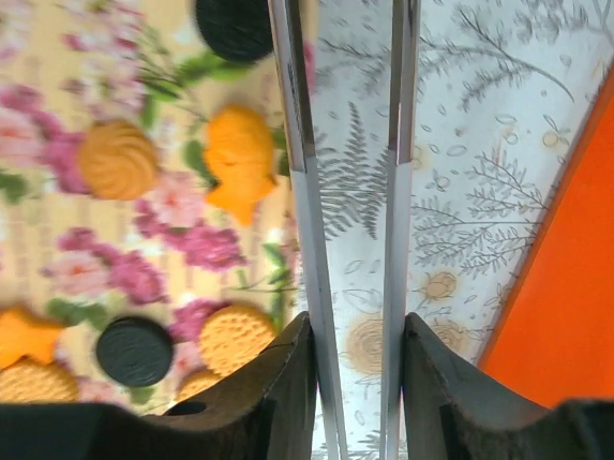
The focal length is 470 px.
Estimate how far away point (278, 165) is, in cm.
25.4
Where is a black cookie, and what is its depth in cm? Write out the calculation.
Location: (135, 349)
Edge pixels: (101, 334), (168, 368)
Size in pixels = √((168 - 101)² + (368 - 334)²) = 75 px
Real size ≈ 4.4 cm
Depth = focal length · real size / size in pixels = 470 · 4.4 / 75 = 27.6 cm
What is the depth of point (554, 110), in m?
0.257
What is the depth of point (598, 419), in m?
0.033
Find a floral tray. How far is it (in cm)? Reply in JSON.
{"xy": [28, 69], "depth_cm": 23.4}
